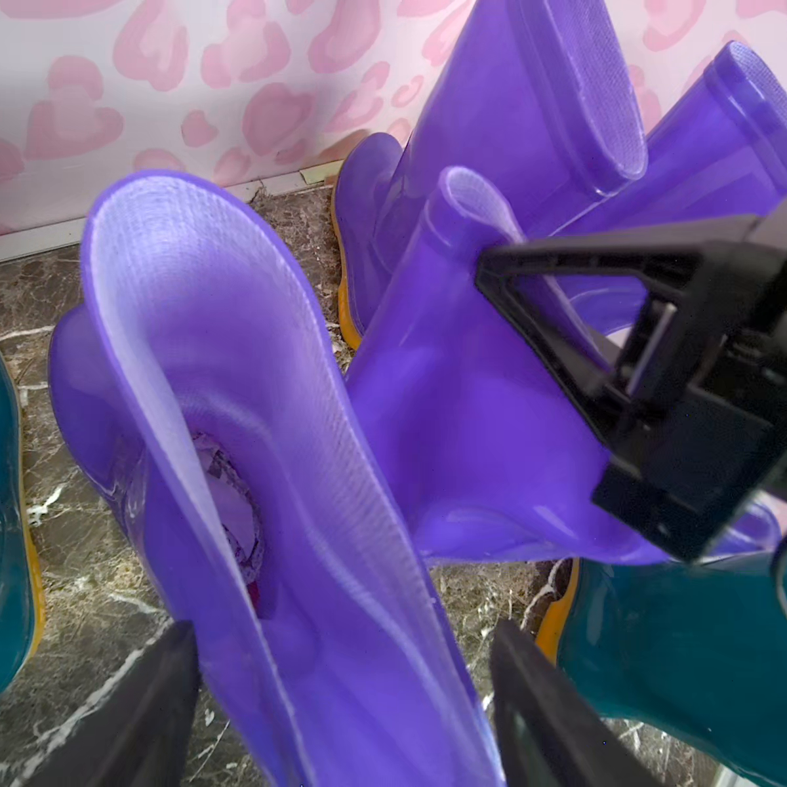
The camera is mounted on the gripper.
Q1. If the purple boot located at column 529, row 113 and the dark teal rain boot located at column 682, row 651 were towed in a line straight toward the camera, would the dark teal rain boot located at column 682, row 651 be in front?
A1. no

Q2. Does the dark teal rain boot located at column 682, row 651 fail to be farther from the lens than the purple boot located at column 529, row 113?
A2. no

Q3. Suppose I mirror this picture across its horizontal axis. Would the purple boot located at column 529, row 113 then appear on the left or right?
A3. right

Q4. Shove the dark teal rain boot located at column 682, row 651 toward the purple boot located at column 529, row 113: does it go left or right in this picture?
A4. left

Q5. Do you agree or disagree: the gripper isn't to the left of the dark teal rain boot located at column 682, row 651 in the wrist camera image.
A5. disagree

